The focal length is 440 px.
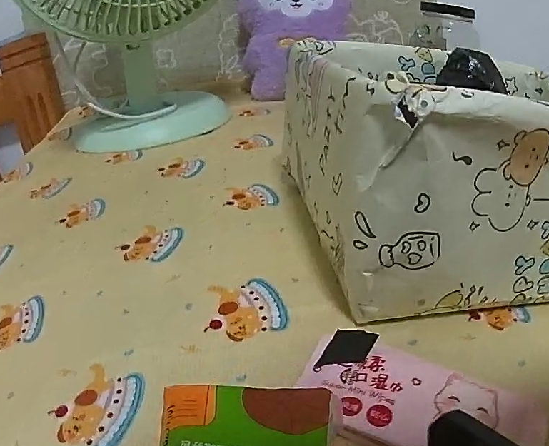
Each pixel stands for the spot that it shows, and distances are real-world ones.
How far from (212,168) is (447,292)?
0.717 ft

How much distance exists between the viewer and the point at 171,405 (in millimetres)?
113

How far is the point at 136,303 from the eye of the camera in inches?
7.73

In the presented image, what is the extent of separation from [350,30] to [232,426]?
0.613 meters

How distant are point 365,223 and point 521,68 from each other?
0.233 m

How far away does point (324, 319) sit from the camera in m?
0.182

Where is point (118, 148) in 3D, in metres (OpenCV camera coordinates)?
(-0.147, -0.079, 0.406)

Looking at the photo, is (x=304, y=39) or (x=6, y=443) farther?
(x=304, y=39)

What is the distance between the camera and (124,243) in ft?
0.807

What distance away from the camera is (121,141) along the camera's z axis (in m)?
0.407

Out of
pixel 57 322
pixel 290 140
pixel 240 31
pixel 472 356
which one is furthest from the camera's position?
pixel 240 31

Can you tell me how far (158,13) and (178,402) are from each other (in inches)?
13.12

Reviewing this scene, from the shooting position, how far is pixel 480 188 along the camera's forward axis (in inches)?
5.72

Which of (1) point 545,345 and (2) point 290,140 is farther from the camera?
(2) point 290,140

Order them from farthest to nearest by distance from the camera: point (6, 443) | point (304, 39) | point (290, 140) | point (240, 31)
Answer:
1. point (240, 31)
2. point (304, 39)
3. point (290, 140)
4. point (6, 443)

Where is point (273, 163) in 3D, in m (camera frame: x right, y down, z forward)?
(-0.001, -0.048, 0.345)

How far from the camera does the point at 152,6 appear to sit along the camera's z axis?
33.0 cm

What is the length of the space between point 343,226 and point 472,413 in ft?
0.274

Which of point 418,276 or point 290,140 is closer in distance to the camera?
point 418,276

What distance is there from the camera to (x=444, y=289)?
0.168 m

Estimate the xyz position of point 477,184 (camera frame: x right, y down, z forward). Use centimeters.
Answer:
(7.1, -1.7, 14.5)

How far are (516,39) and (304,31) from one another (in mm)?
381

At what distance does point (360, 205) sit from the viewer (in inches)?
5.91
